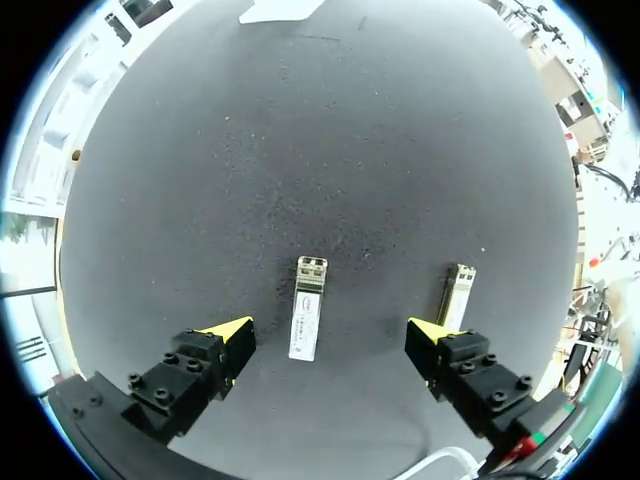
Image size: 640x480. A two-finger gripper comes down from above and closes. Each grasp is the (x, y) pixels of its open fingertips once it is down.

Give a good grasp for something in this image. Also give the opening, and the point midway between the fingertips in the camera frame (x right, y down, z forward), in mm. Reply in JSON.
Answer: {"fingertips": [[272, 305], [341, 315]], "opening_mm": 36, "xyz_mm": [-12, 34, 104]}

